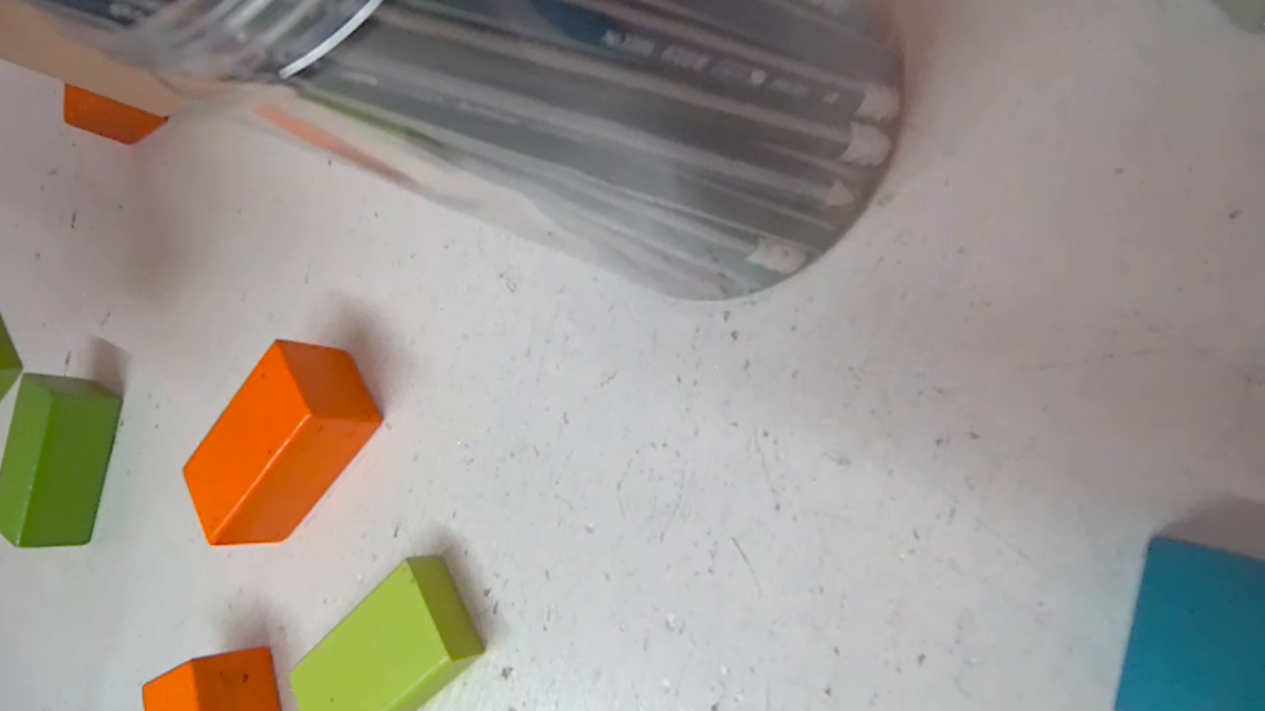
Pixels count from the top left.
1. Is the orange block at column 299, row 421 more than 1 inch in width?
a) No
b) Yes
b) Yes
2. Report the longest visible dimension of the orange block at column 299, row 421.
a) 4 inches
b) 3 inches
b) 3 inches
3. Camera distance of the orange block at column 299, row 421?
a) 10 inches
b) 2 inches
c) 3 inches
d) 6 inches
a) 10 inches
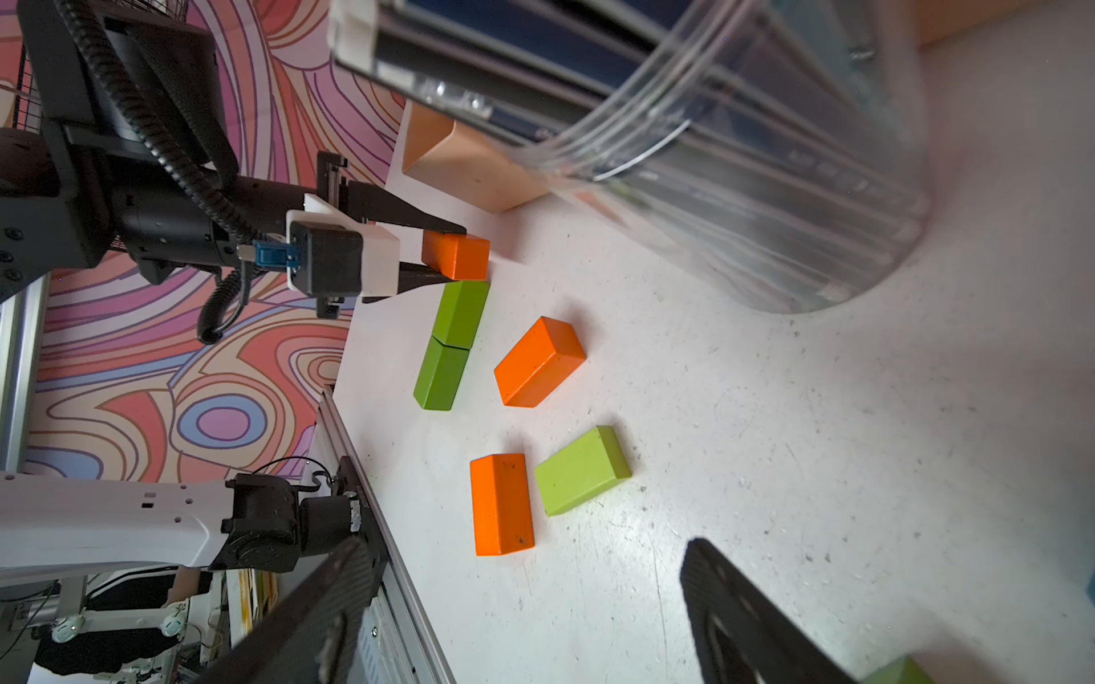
4. Report the longest visible dimension of the skewed orange block at column 458, row 255.
a) 4 inches
b) 1 inch
c) 2 inches
c) 2 inches
5. Camera distance of the skewed orange block at column 458, row 255?
a) 38 inches
b) 21 inches
c) 70 inches
d) 11 inches
d) 11 inches
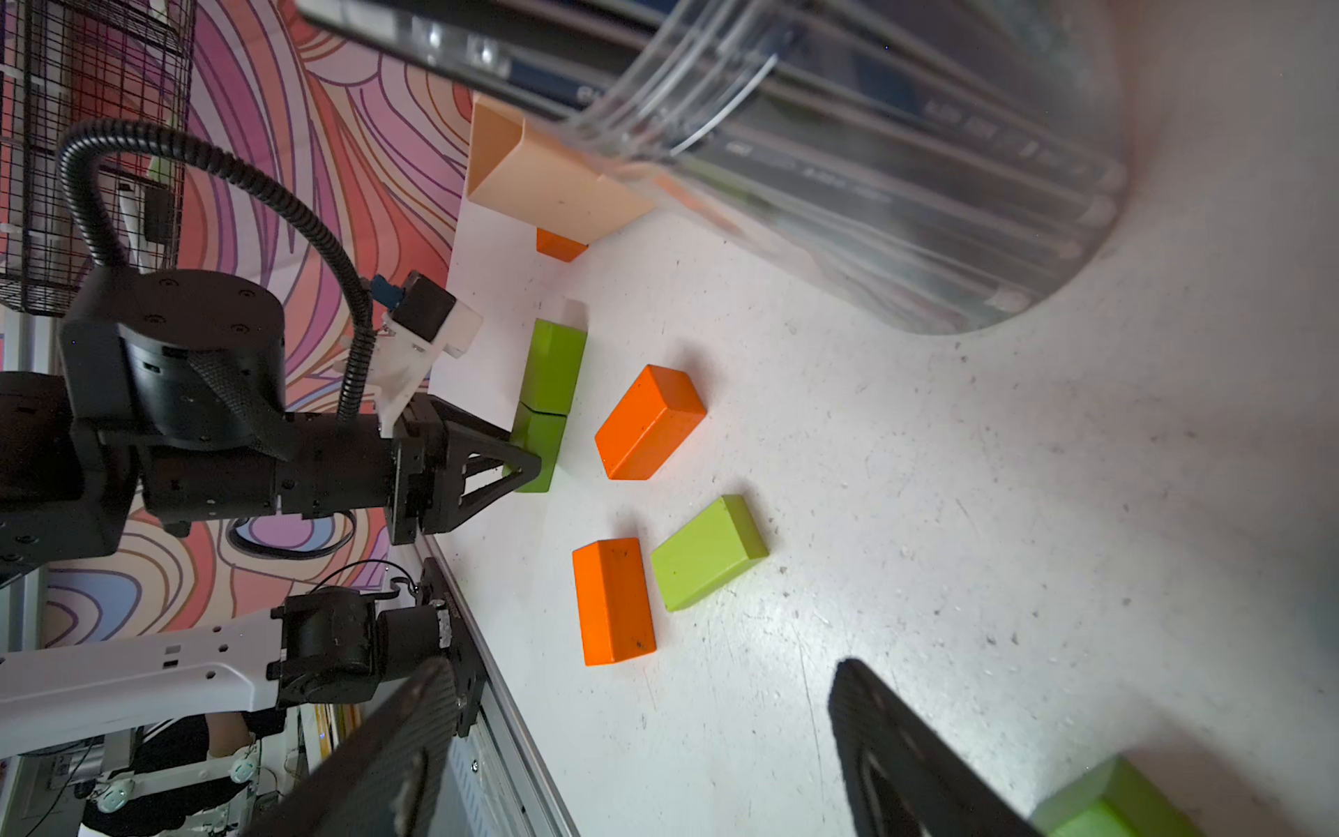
6. Camera distance of the light green block at column 718, row 545?
a) 9 inches
b) 4 inches
a) 9 inches
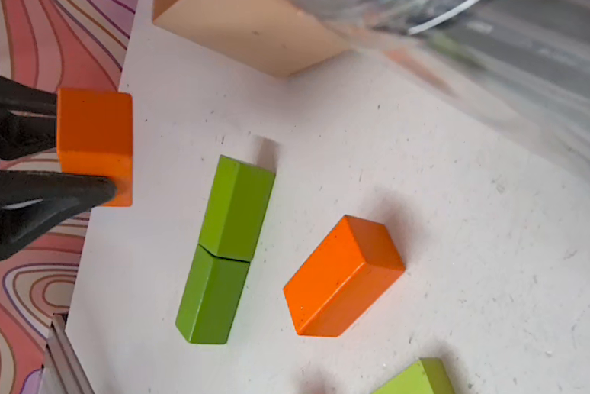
7. Camera distance of the skewed orange block at column 350, row 269?
a) 10 inches
b) 6 inches
a) 10 inches
